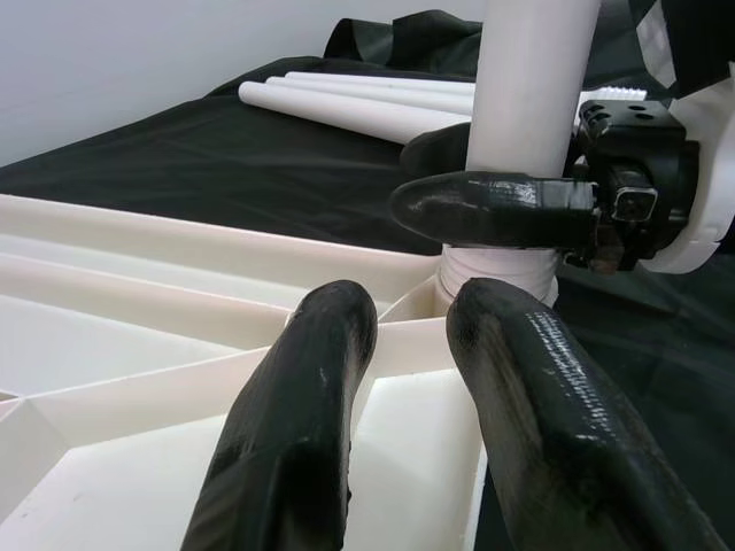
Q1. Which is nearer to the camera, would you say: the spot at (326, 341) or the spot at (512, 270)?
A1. The spot at (326, 341)

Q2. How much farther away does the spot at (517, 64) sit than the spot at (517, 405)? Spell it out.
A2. Ten centimetres

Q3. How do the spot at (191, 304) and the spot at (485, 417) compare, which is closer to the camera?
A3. The spot at (485, 417)

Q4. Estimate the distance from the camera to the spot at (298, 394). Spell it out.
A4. Six centimetres

